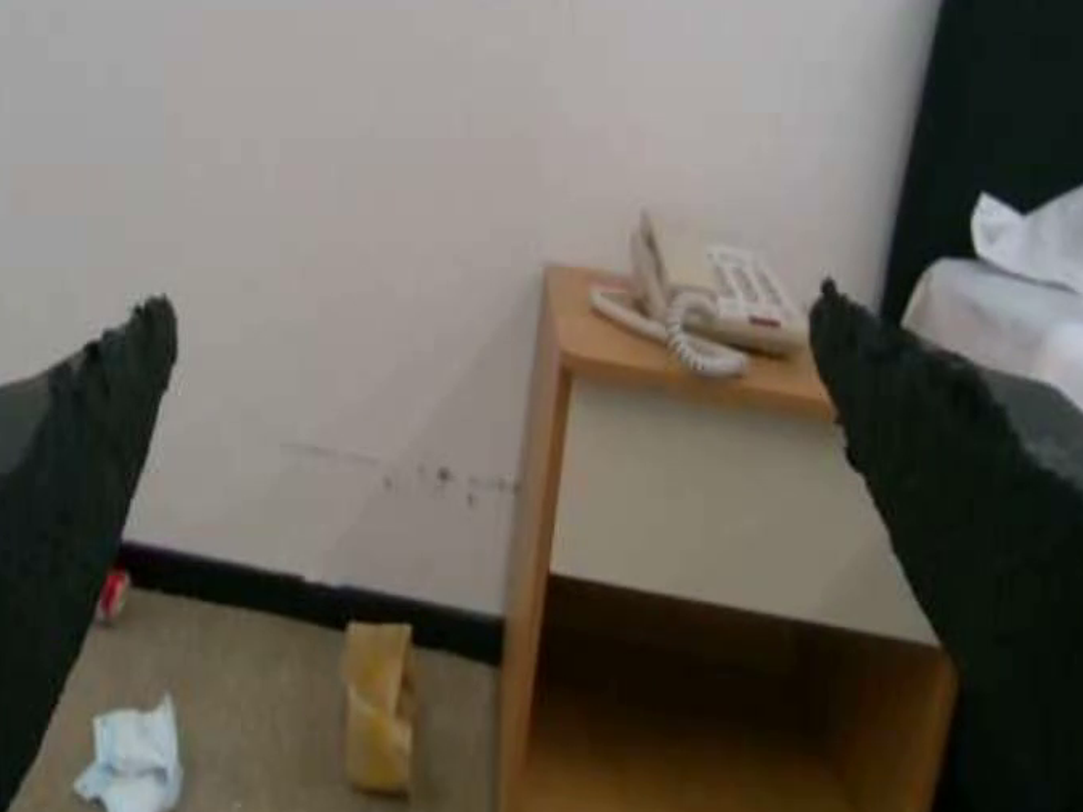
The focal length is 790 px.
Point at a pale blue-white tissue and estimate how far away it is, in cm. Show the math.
Position in the image: (129, 758)
Edges: (75, 788), (178, 758)
Apparent size = sqrt((178 - 75)^2 + (788 - 758)^2) = 107 px
Physical size ≈ 11.4 cm
Depth = focal length * physical size / apparent size = 790 * 11.4 / 107 = 84.2 cm
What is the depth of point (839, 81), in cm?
98.7
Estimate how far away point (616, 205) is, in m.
1.041
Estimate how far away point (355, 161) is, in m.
1.056
